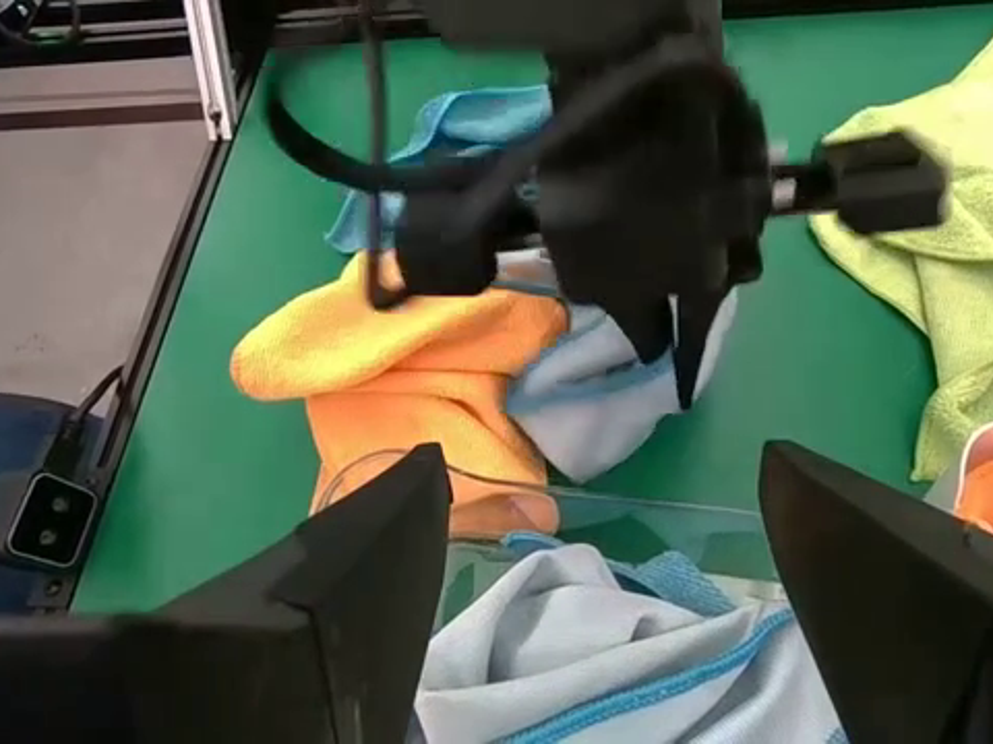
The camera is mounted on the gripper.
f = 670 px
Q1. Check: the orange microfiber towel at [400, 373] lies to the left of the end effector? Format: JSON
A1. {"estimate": true}

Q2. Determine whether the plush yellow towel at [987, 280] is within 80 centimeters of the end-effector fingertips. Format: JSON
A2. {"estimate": true}

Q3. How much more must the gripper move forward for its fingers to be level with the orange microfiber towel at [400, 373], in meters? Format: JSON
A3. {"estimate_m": 0.237}

